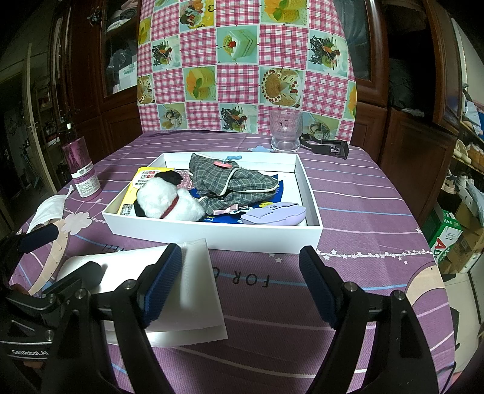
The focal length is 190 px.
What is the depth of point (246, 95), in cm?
48.5
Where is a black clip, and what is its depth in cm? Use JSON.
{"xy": [336, 148], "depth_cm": 39.6}
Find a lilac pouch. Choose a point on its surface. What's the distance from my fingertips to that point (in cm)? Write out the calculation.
Where the fingertips would meet: at (241, 251), depth ≈ 12.9 cm
Lilac pouch: at (279, 214), depth ≈ 18.7 cm
Forward = object depth − fingertip depth = 18.7 − 12.9 = 5.8 cm
Right of the fingertips ≈ 4.0 cm
Down from the fingertips ≈ -2.2 cm
Straight-line distance = √(forward² + right² + down²) = √(5.8² + 4.0² + (-2.2)²) = 7.4 cm
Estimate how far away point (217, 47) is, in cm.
39.4
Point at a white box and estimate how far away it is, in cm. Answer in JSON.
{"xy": [220, 235], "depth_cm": 18.6}
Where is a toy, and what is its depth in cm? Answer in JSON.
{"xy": [158, 200], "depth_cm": 18.9}
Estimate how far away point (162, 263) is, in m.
0.09
